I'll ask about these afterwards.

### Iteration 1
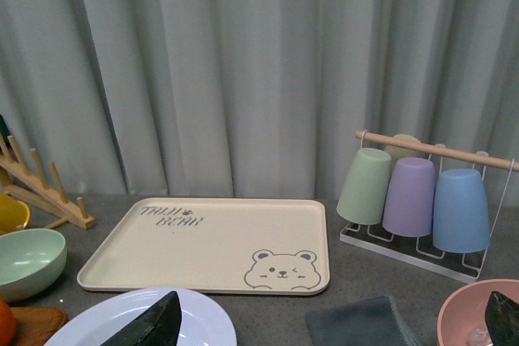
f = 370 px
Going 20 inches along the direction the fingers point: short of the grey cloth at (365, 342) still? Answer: No

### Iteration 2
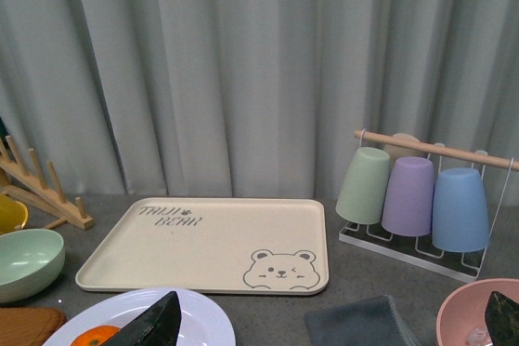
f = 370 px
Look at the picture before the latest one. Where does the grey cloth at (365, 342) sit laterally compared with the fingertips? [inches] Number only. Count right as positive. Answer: +3.0
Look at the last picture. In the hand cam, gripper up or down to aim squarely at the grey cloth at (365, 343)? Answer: down
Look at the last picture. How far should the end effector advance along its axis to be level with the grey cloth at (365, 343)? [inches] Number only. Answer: 9.4
